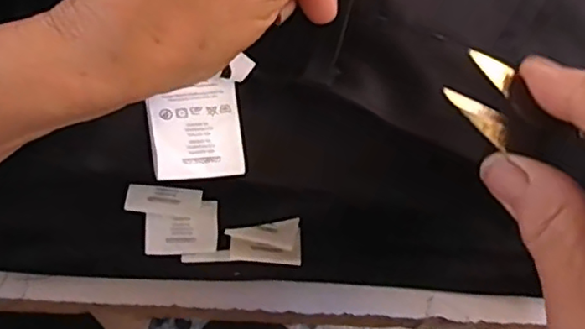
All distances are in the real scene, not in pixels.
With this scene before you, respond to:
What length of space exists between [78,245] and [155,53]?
0.602 feet

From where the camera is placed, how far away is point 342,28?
0.238 meters

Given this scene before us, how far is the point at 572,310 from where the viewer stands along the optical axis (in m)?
0.179

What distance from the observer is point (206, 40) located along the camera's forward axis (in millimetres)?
193

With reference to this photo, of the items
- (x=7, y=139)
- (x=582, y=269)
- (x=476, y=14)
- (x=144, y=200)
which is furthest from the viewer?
(x=144, y=200)

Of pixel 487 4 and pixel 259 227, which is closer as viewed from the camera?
pixel 487 4

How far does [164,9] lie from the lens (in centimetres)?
18.6

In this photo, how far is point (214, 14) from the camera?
19.0 centimetres

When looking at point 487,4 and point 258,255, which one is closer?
point 487,4

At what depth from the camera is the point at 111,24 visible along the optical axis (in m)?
0.186

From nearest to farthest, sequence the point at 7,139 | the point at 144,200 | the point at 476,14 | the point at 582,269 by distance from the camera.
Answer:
the point at 582,269
the point at 7,139
the point at 476,14
the point at 144,200

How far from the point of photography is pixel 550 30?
9.80 inches

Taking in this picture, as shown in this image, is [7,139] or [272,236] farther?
[272,236]

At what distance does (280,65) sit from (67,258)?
17.9 cm

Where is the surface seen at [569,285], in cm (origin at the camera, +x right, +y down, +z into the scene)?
(8.1, 3.5, 18.0)

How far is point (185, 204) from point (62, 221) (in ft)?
0.249

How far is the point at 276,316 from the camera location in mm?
349

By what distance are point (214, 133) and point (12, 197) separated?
12.6 cm

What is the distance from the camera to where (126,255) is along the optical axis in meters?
0.346

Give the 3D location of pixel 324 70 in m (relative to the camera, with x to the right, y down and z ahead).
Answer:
(0.012, -0.036, 0.237)

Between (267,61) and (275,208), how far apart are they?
0.300ft

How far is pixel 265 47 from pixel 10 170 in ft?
0.464

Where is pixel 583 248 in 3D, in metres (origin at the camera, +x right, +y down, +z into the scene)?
(0.084, 0.024, 0.178)
